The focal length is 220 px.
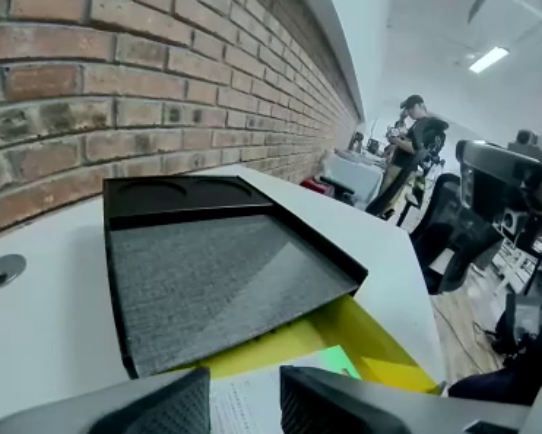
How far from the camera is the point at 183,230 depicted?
0.208 meters

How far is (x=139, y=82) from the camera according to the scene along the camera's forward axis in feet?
1.169

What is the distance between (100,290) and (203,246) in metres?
0.127

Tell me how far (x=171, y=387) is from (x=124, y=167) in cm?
45.0

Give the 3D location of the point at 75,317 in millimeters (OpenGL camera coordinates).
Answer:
(-183, -88, -144)

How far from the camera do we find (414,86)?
3.443 m

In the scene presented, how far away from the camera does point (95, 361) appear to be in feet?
0.389

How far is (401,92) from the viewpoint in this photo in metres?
3.607

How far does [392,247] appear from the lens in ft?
1.553

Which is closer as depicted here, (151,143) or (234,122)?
(151,143)

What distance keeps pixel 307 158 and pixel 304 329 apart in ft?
5.315

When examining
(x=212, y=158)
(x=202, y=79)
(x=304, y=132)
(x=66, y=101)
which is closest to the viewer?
(x=66, y=101)

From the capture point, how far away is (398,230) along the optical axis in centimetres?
60.4

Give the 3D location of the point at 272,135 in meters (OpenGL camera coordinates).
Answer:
(0.010, 0.368, -0.990)

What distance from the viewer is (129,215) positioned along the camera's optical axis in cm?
18.5

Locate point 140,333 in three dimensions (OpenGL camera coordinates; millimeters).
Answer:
(-76, -67, -103)

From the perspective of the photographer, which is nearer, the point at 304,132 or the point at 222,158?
the point at 222,158

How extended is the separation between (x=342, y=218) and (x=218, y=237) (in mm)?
412

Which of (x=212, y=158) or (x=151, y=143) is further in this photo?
(x=212, y=158)

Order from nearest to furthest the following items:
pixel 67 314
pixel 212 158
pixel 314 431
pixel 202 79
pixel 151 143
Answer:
pixel 314 431 < pixel 67 314 < pixel 151 143 < pixel 202 79 < pixel 212 158

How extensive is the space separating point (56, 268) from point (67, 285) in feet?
0.135

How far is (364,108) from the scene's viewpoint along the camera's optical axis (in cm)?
305.3

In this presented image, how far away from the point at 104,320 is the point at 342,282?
231mm
